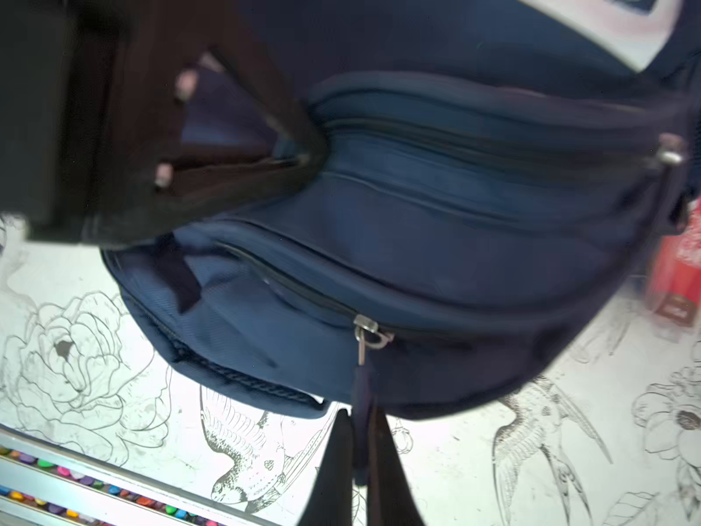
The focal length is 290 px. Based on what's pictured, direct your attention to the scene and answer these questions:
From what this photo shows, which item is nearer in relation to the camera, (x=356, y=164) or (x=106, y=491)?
(x=356, y=164)

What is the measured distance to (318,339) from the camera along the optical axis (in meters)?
0.14

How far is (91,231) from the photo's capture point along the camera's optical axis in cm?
6.6

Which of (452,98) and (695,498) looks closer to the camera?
(452,98)

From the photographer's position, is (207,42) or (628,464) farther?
(628,464)

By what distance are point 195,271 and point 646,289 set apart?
0.31 metres

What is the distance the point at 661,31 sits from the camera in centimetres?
14.2

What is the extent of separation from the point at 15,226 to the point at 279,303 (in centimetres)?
25.2

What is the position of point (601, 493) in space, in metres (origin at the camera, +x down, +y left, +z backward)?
(0.183, -0.213, -0.251)

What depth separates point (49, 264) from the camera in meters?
0.24

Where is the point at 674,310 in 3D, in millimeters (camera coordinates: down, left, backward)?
(35, -253, -226)

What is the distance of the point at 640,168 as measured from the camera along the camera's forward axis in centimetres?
12.6

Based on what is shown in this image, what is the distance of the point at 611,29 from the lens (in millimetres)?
143

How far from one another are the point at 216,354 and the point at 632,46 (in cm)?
25.2

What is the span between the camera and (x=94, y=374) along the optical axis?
0.24 metres

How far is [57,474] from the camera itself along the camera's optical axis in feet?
0.82

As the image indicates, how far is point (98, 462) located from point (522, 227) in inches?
13.65
